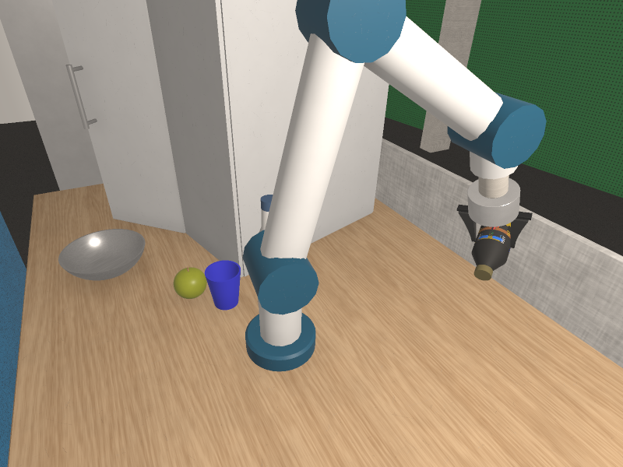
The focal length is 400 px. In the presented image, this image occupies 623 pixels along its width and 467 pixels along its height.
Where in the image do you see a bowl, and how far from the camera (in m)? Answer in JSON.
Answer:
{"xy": [103, 254], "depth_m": 0.891}

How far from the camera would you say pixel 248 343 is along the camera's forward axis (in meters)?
0.650

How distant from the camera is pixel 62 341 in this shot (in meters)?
0.686

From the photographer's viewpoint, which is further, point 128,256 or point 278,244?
point 128,256

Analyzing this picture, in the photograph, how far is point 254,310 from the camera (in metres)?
0.762

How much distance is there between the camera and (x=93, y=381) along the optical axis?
618 millimetres

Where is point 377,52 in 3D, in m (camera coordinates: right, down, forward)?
(0.072, -0.198, 0.432)

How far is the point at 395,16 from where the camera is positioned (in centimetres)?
41.9

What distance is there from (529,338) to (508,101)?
1.412 ft

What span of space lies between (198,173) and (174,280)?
0.733ft

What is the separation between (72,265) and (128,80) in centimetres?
40.3

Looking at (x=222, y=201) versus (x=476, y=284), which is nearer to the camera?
(x=222, y=201)

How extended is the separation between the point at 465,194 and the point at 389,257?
230mm

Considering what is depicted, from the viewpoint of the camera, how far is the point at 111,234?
35.55 inches

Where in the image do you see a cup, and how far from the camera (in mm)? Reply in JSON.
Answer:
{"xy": [226, 289], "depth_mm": 725}

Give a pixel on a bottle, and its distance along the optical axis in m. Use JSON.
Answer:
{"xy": [491, 250], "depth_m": 0.719}

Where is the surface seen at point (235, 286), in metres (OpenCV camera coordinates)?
(-0.141, 0.098, 0.736)

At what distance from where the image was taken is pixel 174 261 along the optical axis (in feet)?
2.918

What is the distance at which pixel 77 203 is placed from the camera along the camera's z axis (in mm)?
1105

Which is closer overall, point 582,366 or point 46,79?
point 582,366
